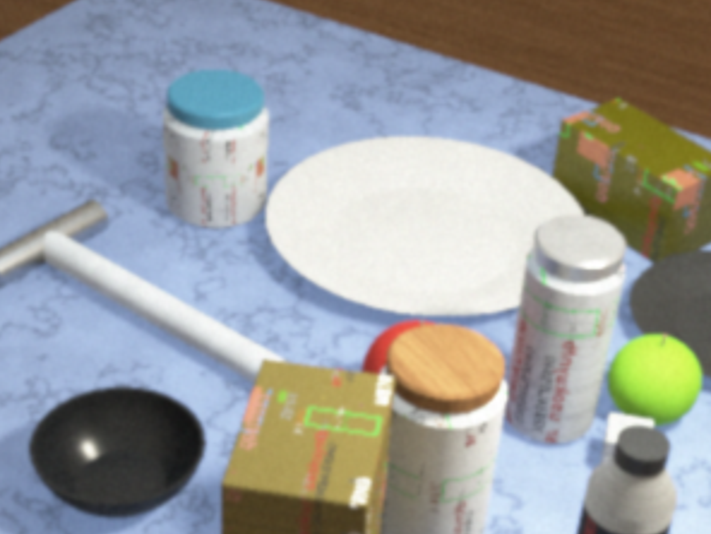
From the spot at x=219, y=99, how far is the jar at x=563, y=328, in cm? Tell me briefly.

The distance is about 35.8 cm.

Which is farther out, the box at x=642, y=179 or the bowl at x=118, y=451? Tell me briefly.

I'd go with the box.

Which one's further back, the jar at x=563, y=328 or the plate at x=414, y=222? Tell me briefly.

Farther: the plate

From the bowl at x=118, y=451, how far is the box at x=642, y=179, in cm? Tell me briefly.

The distance is about 46.9 cm.

